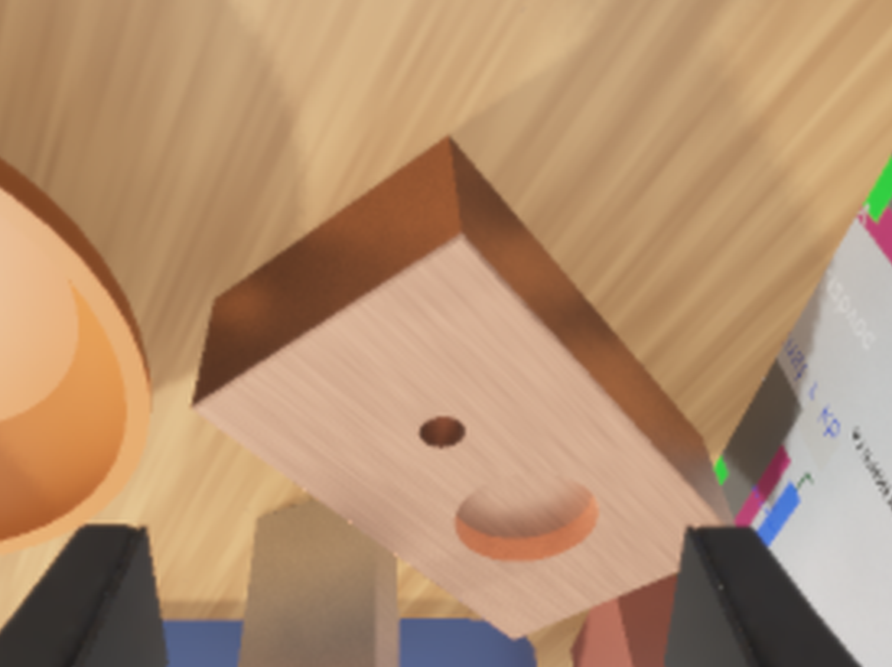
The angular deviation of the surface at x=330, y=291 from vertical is 0°.
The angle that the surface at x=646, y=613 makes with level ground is 90°.
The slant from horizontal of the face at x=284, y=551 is 90°.
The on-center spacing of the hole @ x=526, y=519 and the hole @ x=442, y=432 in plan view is 3 cm.
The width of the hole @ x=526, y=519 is 3 cm.
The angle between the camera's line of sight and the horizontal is 49°.
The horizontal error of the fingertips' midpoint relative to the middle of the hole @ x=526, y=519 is 4 cm.
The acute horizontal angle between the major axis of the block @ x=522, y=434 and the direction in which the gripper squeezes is 52°.
